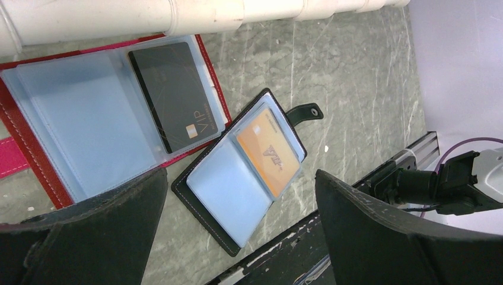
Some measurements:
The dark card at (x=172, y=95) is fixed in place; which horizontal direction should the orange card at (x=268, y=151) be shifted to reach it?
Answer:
left
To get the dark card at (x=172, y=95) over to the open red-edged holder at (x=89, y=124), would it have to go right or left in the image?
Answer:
left
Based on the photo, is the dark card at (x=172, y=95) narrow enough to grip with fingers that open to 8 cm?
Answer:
yes
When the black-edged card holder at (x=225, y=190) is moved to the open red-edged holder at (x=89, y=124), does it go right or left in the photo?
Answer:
left
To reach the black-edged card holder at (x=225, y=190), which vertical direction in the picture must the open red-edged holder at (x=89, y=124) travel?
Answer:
down
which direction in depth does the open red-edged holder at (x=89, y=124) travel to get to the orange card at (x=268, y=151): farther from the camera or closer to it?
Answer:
farther
